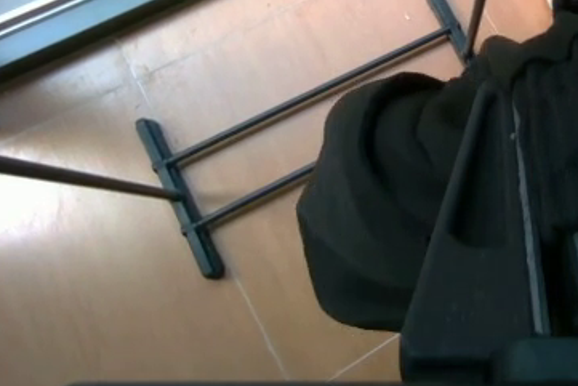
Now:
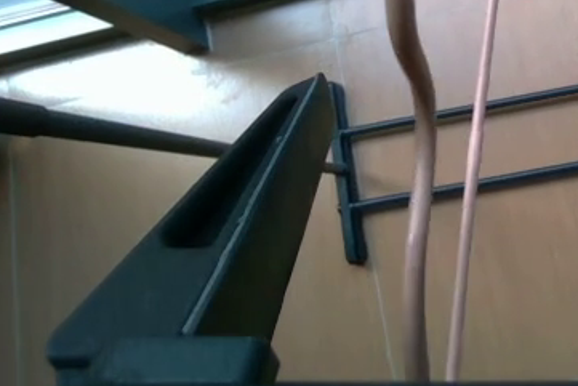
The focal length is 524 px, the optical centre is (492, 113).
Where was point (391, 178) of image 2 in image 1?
[227, 189]
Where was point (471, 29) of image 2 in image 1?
[269, 38]
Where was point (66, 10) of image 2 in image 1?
out of view
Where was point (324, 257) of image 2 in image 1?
[178, 280]
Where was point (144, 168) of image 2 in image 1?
out of view
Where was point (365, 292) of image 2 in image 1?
[231, 302]
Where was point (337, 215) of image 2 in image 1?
[182, 238]
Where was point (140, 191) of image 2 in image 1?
out of view
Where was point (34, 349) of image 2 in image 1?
out of view
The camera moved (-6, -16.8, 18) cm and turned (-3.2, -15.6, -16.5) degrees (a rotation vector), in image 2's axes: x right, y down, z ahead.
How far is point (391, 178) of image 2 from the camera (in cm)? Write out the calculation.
In image 1: (227, 189)
Lens distortion: small
Corrected for the turn = (227, 189) rotated by (3.2, 15.6, 16.5) degrees = (381, 102)
Disparity in y = 102 − 178 = -76 px
Pixels from centre = 102 − 113 = -11 px
Depth = (focal length × move down − pixels from centre × move ahead) / disparity = (524 × (-16.8) − (-11) × 18) / (-76) = (-8803.2 − (-198)) / (-76) = -8605.2 / (-76) = 113.2 cm
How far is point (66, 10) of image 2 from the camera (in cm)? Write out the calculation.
In image 1: out of view, so can't triangulate
Depth by eye ≈ 133.6 cm
